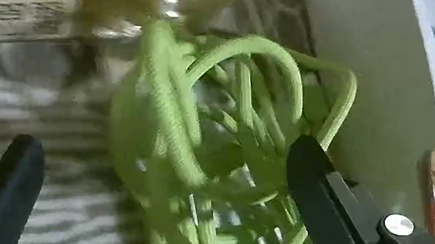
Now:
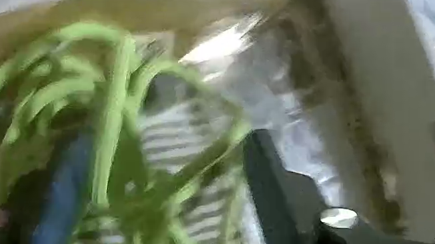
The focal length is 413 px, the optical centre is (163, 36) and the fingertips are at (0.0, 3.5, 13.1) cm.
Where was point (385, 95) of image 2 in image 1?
[370, 104]
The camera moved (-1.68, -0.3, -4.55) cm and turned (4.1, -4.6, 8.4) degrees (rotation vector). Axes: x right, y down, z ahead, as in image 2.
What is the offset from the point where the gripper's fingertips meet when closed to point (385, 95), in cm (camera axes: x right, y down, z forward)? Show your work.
Same point in image 1: (370, 104)
Lens distortion: too large to triangulate
Estimated depth: about 19.1 cm
Right of the camera: about 11.5 cm
Down from the camera: about 3.0 cm
From the fingertips = (right, down, depth) - fingertips = (11.5, 3.0, 19.1) - (0.0, 3.5, 13.1) = (11.5, -0.5, 6.0) cm
Between the fingers? no
